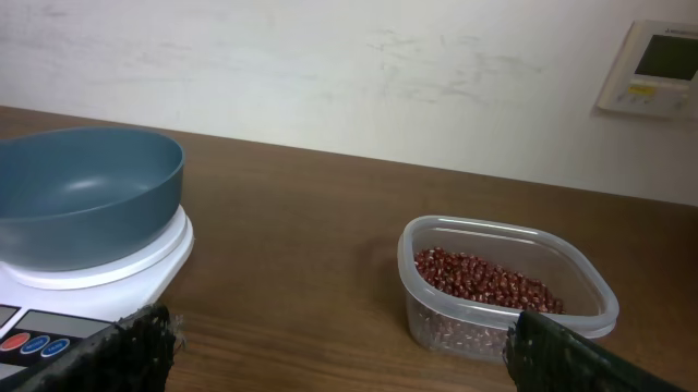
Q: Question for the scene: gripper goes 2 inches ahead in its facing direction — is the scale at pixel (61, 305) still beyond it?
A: Yes.
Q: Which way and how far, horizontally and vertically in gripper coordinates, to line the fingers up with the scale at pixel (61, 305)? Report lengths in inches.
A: Left 8.5 inches and down 4.5 inches.
